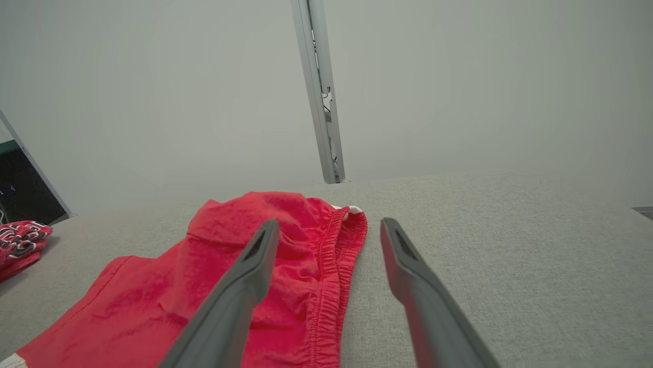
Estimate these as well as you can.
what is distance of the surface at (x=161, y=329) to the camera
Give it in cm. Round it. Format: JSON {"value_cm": 21}
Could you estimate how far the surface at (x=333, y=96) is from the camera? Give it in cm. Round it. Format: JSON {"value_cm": 66}
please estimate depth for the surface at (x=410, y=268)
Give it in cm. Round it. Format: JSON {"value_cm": 8}
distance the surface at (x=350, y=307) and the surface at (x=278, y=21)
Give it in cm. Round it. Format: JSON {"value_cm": 66}
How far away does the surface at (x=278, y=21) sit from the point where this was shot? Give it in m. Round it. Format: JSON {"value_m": 0.59}
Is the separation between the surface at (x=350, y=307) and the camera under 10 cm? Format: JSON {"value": false}
